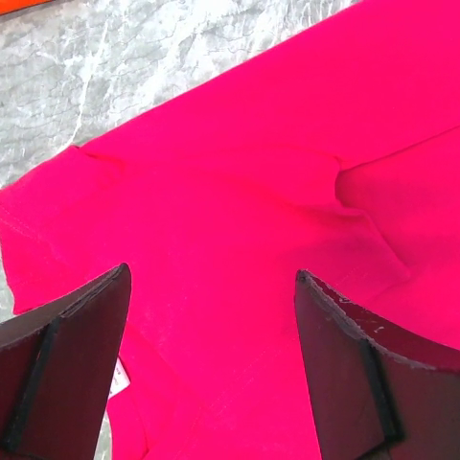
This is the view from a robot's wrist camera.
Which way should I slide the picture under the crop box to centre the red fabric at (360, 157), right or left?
left
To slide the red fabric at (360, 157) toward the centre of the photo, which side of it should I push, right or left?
right
